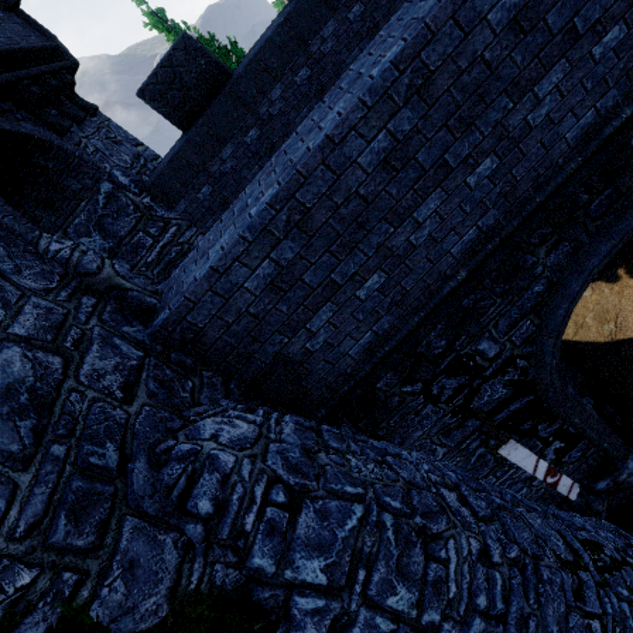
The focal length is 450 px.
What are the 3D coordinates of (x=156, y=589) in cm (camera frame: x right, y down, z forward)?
(-110, 189, 347)

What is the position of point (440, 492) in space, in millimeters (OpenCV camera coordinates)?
(1478, 2053, 5444)

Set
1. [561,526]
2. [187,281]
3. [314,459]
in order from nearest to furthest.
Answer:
[314,459], [187,281], [561,526]

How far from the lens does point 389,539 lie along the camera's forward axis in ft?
14.0

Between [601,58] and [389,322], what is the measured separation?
3889 millimetres

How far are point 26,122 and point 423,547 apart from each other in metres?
7.97

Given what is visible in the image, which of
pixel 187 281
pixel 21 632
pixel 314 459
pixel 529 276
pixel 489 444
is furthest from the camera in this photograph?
pixel 489 444

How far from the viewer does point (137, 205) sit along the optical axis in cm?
802

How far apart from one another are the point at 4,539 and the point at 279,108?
6791mm

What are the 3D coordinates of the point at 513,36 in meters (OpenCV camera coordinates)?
(2.01, -2.86, 4.21)

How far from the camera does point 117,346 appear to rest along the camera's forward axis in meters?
4.86

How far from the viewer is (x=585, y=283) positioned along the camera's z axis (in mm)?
6559

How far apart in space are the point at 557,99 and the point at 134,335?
538cm

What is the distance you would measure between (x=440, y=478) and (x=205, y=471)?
315cm

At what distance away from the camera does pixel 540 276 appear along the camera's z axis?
6.61 m

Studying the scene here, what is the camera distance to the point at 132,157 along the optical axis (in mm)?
9186

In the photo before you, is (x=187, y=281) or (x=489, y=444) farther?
(x=489, y=444)

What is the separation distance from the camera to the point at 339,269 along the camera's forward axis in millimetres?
5328

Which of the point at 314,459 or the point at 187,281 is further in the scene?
the point at 187,281

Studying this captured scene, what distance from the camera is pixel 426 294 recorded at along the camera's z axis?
18.9 feet

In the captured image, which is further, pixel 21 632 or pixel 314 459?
pixel 314 459

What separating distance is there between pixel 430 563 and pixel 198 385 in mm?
3030

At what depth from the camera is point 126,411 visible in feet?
14.2
